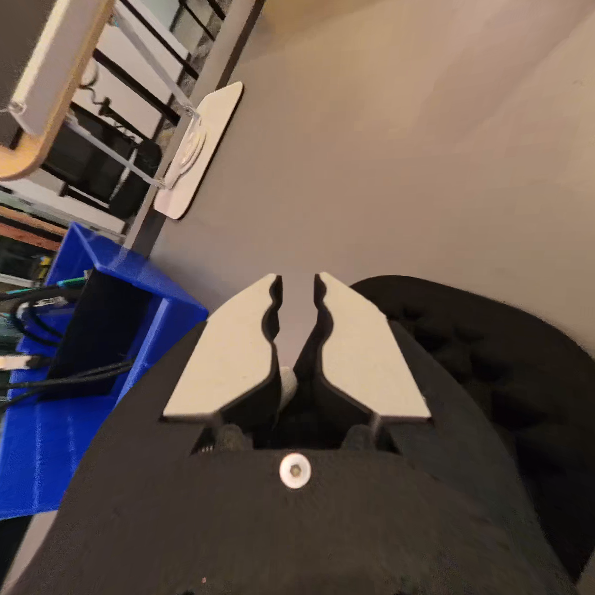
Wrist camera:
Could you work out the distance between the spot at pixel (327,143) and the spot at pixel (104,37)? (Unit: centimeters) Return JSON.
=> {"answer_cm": 478.5}
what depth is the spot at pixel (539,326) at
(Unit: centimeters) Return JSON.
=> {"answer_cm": 9.5}
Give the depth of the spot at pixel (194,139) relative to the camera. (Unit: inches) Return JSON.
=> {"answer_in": 15.8}
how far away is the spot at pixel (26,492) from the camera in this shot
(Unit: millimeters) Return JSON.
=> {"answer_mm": 210}
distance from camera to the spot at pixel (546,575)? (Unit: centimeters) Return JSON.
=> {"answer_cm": 4.0}
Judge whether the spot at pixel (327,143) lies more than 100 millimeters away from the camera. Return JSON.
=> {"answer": true}
